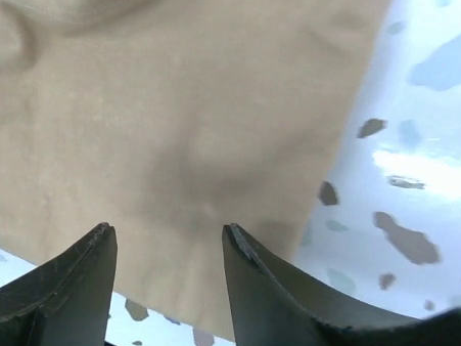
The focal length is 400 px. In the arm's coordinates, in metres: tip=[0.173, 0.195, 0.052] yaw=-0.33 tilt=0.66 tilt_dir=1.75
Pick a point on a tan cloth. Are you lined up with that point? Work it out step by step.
Tan cloth: pixel (44, 85)
Going straight down, the gripper lands at: (197, 201)
Offset right in the image ≈ -0.077 m
Offset up in the image ≈ 0.050 m
Image right, in the arm's axes = (cos(yaw), sin(yaw)) = (cos(-0.33), sin(-0.33)) = (0.946, -0.324)
Image up, in the arm's axes = (-sin(yaw), cos(yaw)) = (0.324, 0.946)
Move = offset right · image right + offset up · image up = -0.077 · (0.946, -0.324) + 0.050 · (0.324, 0.946) = (-0.057, 0.072) m
New position = tip + move = (0.173, 0.195) + (-0.057, 0.072) = (0.116, 0.267) m
Length of the move = √((-0.057)² + 0.072²) = 0.092 m
Lined up (within 0.02 m)? 0.092 ≥ 0.02, so no
